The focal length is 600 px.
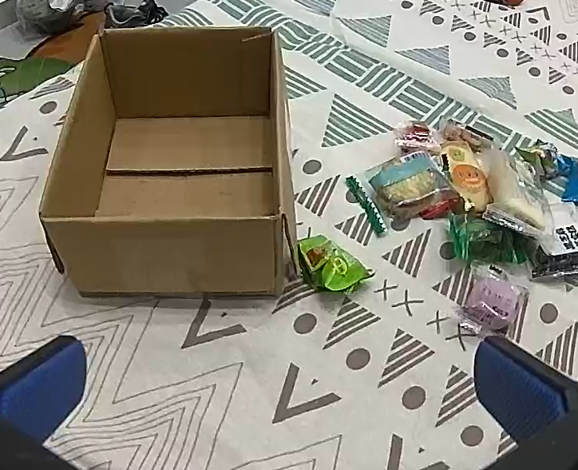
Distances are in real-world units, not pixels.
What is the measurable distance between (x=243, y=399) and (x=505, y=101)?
416 millimetres

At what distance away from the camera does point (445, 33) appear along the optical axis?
66.7cm

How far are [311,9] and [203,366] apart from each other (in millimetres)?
467

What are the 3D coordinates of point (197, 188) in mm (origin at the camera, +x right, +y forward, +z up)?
(-74, 475, 37)

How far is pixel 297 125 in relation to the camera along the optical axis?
54.4cm

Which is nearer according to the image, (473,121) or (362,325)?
(362,325)

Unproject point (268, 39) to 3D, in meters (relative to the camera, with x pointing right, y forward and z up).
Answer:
(-0.016, 0.465, 0.158)

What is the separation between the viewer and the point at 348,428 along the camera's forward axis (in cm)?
35.3

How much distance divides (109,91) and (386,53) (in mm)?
310

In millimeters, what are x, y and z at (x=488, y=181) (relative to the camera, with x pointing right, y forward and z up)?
(167, 476, 43)

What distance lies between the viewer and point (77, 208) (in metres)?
0.407

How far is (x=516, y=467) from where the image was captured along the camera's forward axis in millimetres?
70

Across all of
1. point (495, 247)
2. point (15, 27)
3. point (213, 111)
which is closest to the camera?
point (495, 247)

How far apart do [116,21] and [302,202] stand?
3.168 ft

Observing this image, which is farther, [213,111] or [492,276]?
[213,111]

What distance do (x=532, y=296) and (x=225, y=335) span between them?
22.9 cm

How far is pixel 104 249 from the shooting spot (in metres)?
0.358

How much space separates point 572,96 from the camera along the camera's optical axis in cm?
61.1

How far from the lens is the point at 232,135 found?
1.679 ft

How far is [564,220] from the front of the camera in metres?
0.455

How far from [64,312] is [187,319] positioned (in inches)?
3.50

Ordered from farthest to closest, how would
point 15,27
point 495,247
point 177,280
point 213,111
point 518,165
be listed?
point 15,27
point 213,111
point 518,165
point 495,247
point 177,280

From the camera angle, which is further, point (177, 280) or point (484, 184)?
point (484, 184)
